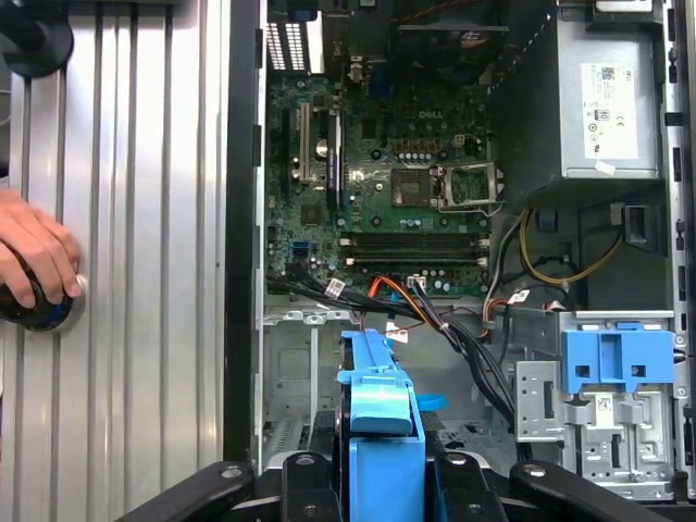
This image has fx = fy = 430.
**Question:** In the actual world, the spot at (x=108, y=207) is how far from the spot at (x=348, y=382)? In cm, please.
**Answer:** 44.4 centimeters.

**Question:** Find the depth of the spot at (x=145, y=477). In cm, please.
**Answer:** 47.0 centimeters.

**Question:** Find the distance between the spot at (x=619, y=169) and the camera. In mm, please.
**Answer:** 339 millimeters.

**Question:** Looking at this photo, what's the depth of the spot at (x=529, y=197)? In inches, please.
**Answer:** 16.0 inches.

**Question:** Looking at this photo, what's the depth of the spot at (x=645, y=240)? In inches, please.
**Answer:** 13.3 inches.

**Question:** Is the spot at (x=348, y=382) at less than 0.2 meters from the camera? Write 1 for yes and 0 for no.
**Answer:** 1

